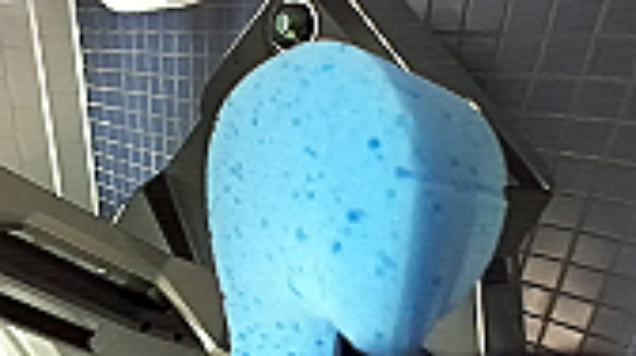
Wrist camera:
Looking at this photo, what's the depth of the point at (588, 24)? A rough figure will do. Answer: Approximately 17 inches.
Looking at this photo, what's the depth of the dark small-tiled floor at (584, 270)? A rough figure will do. Answer: Approximately 19 inches.
Looking at this photo, what's the depth of the point at (73, 111)? A rough figure will do. Answer: Approximately 40 inches.
